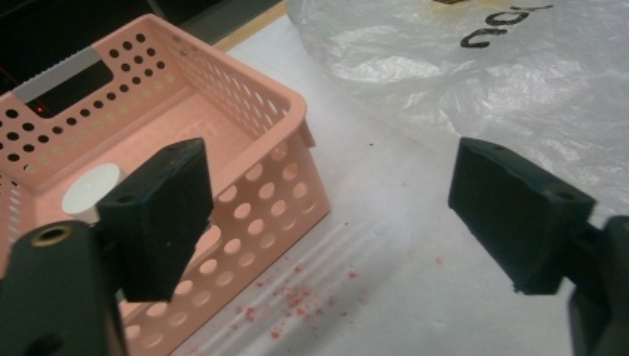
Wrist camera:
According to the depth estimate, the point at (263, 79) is 6.5 in from the camera.
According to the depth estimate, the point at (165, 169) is 3.2 in from the camera.
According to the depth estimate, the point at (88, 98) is 12.6 in from the camera.
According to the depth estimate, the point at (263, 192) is 6.2 in from the camera.
